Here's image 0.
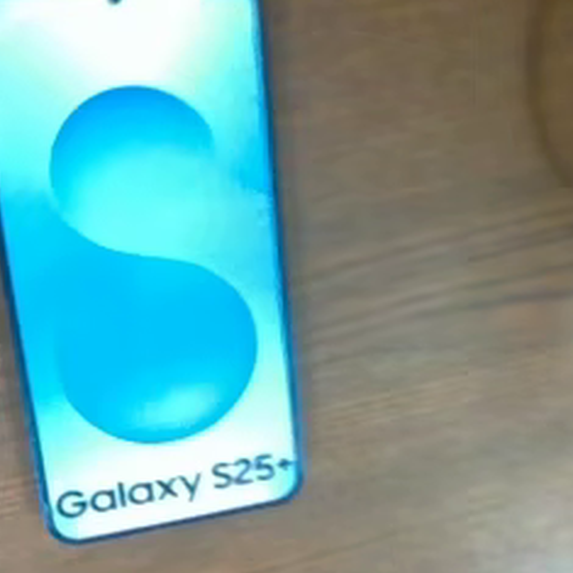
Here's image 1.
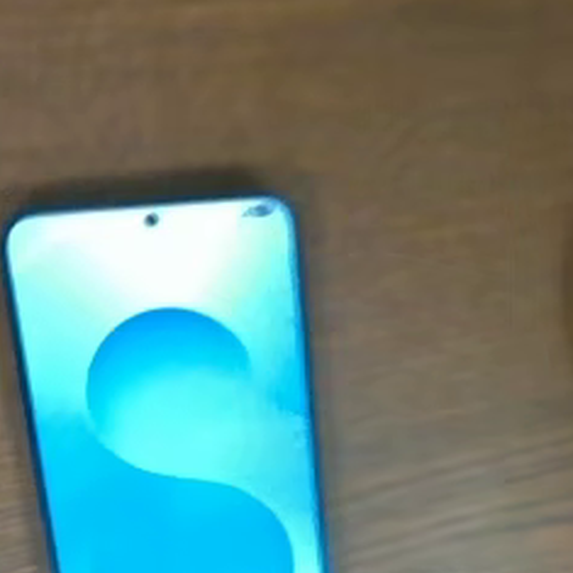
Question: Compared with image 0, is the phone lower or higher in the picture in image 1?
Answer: lower

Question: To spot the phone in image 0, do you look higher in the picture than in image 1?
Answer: yes

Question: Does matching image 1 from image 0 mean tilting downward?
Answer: no

